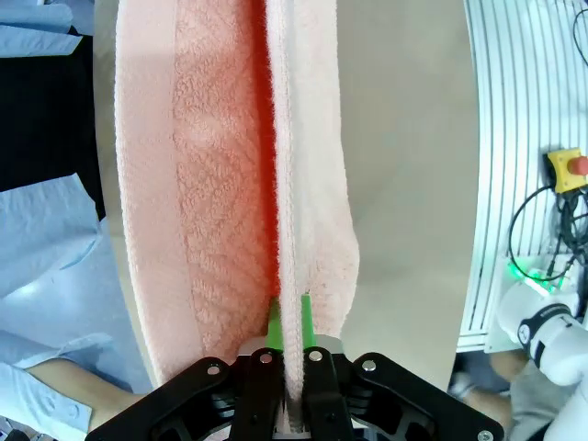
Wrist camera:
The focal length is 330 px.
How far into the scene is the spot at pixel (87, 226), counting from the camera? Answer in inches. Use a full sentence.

In camera coordinates, the spot at pixel (87, 226) has a depth of 16.5 inches.

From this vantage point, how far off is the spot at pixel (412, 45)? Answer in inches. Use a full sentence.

Seen from the camera, the spot at pixel (412, 45) lies at a depth of 15.6 inches.

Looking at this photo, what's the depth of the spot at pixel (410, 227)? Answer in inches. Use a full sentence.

Measured from the camera, the spot at pixel (410, 227) is 18.3 inches away.

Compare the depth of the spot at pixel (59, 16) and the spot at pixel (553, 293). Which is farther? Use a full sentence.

Ranking the spot at pixel (59, 16) and the spot at pixel (553, 293) by depth, the farther comes out as the spot at pixel (553, 293).

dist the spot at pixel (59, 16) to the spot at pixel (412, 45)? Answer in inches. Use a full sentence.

The distance from the spot at pixel (59, 16) to the spot at pixel (412, 45) is 20.3 inches.

